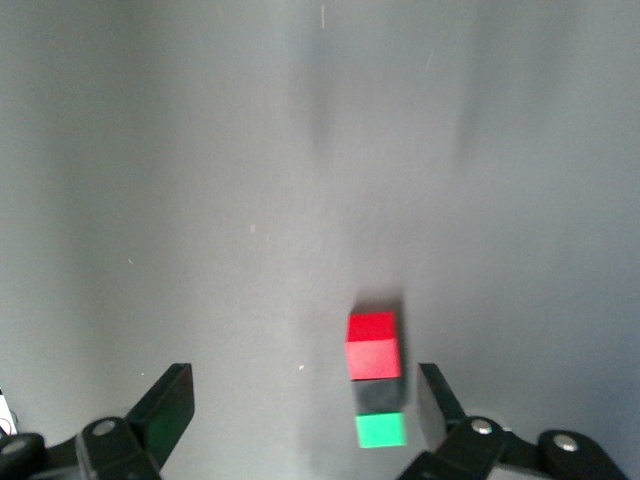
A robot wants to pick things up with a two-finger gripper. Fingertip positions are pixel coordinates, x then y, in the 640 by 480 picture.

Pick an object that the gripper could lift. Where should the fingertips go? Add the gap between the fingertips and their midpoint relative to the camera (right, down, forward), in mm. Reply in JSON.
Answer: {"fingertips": [[344, 379], [406, 377]], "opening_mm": 51, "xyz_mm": [43, 112, 316]}

